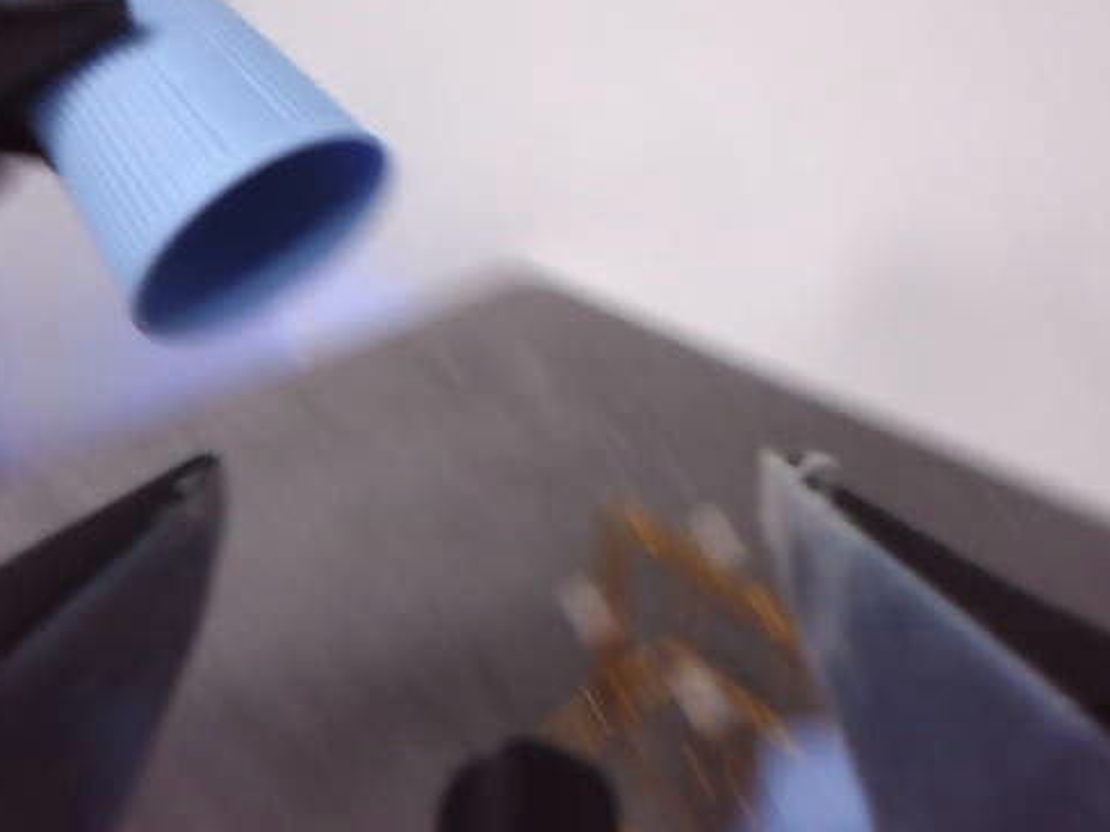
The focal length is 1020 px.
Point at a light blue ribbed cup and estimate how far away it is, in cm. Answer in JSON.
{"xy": [215, 172], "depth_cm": 27.3}
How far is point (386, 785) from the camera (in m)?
0.626
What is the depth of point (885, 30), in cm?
80.1
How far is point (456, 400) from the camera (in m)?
0.980
